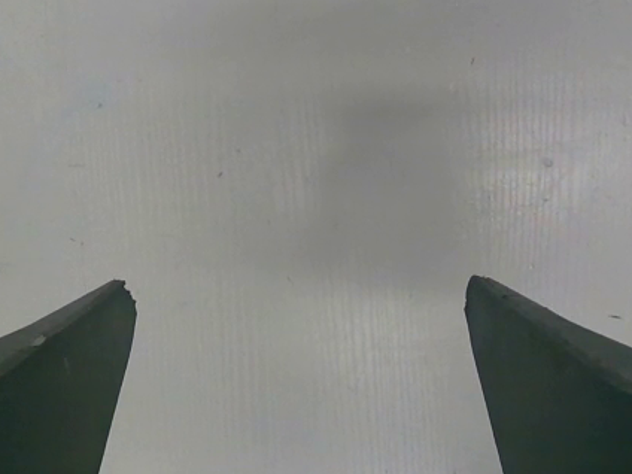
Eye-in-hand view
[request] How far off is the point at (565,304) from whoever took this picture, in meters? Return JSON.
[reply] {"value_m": 0.294}
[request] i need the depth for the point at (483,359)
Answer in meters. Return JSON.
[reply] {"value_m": 0.138}
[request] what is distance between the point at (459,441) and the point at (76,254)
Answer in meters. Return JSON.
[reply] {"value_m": 0.239}
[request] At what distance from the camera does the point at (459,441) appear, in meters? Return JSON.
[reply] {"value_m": 0.318}
